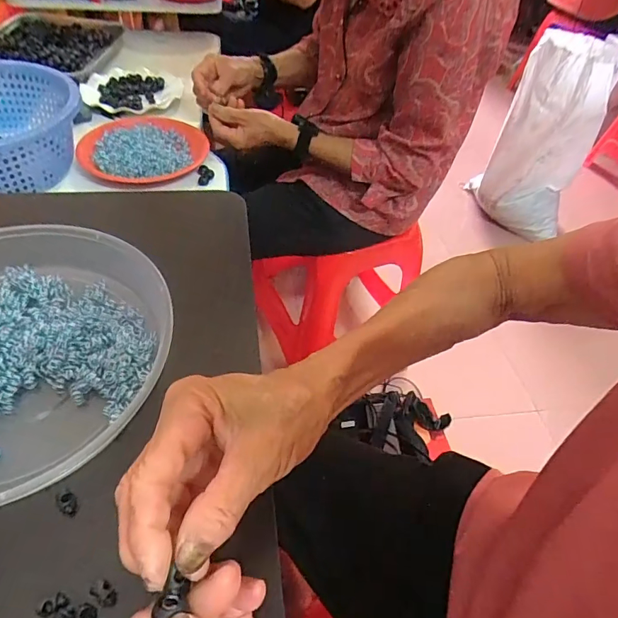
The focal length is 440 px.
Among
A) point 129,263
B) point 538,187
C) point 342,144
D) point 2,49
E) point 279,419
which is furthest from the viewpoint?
point 538,187

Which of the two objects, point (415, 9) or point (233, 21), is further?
point (233, 21)

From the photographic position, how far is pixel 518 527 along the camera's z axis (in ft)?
1.12

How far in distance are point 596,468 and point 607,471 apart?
1.0cm

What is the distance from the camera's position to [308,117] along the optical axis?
801 mm

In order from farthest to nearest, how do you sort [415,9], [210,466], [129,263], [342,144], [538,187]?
[538,187]
[342,144]
[415,9]
[129,263]
[210,466]

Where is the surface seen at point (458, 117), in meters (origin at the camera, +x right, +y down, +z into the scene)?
(0.221, -0.284, 0.659)

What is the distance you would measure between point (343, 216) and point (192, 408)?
2.150ft

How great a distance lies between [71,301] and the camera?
0.36m

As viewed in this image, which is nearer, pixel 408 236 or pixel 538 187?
pixel 408 236

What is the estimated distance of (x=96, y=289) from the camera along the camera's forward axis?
36.6 cm

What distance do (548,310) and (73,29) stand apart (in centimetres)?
118.5

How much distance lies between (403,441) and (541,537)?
1.848ft

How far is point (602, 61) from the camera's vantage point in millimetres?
1256

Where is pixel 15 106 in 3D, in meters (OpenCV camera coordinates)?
(-0.485, -0.334, 0.714)

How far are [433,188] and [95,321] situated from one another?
2.187 ft

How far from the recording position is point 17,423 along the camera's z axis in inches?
11.56

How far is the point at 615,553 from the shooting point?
0.785 feet

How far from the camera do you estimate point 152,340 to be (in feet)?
1.10

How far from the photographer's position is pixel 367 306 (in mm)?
1463

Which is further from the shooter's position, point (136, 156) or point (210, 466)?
point (136, 156)

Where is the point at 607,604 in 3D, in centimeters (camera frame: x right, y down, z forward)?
(15.3, 15.2, 23.5)

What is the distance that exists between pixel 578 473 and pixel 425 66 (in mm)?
509
